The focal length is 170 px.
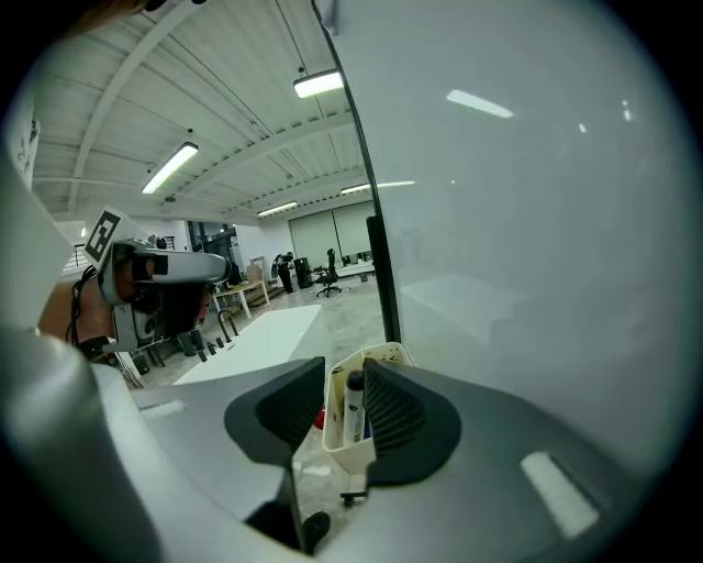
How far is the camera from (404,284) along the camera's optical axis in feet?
0.551

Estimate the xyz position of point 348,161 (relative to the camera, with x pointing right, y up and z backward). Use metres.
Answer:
(-0.010, 2.508, -3.127)

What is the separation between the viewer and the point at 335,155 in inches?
110.18

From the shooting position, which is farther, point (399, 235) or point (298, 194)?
point (298, 194)

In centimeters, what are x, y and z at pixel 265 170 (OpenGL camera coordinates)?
(-162.1, 207.2, -268.3)

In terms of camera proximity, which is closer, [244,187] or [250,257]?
[244,187]

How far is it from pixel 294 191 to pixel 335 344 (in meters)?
3.600

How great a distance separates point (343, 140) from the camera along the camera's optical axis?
2.342 meters

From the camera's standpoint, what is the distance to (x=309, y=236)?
4.374 metres

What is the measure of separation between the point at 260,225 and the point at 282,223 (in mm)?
664

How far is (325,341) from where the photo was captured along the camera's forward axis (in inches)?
67.35

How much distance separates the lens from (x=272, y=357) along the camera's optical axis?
965 millimetres

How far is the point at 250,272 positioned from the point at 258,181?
264.3 cm

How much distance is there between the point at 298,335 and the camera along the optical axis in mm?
1204

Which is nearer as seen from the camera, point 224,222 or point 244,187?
point 244,187

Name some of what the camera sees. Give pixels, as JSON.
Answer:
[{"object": "marker", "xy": [355, 405]}]

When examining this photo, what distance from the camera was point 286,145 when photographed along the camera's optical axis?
1.945 meters

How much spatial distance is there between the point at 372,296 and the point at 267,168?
3.304 meters
